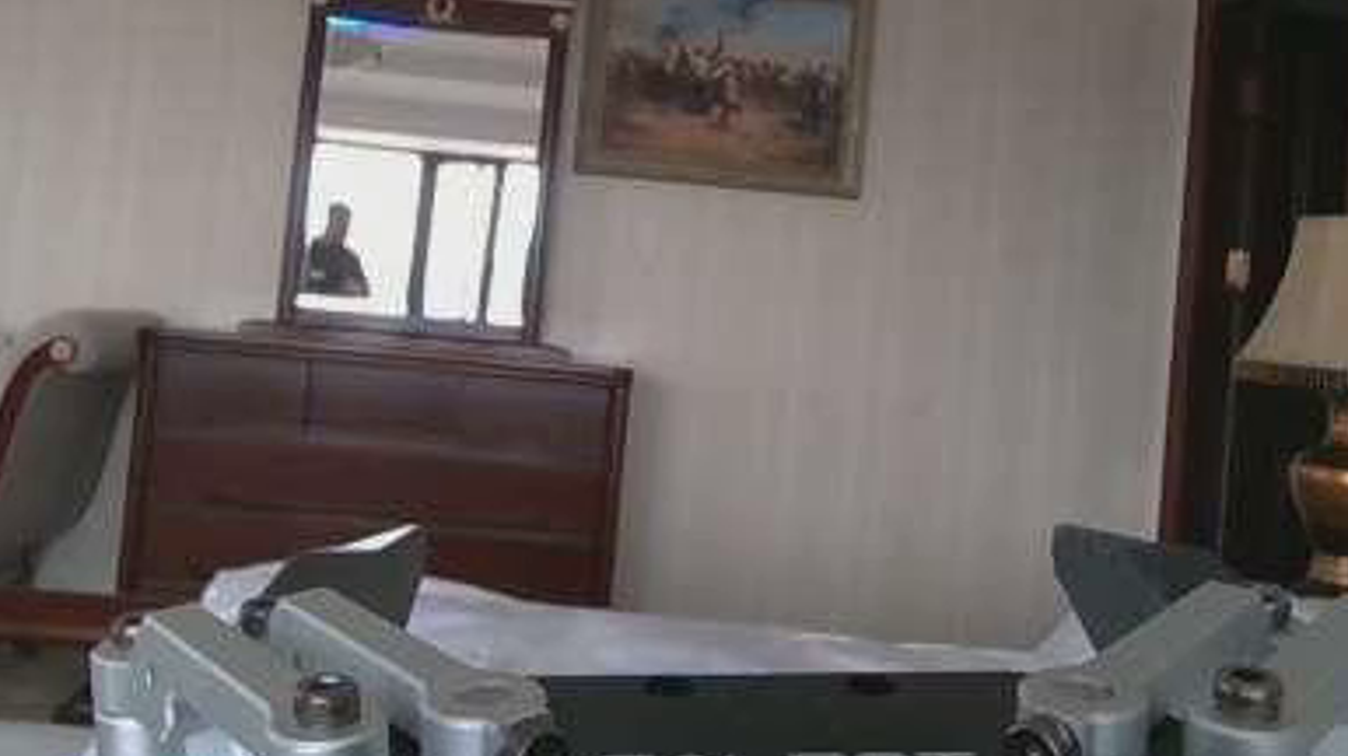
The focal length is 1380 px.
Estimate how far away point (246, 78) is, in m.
3.747
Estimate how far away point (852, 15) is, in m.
3.901
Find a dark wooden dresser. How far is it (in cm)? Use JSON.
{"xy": [285, 439], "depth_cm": 323.4}
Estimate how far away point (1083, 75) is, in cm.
396.3
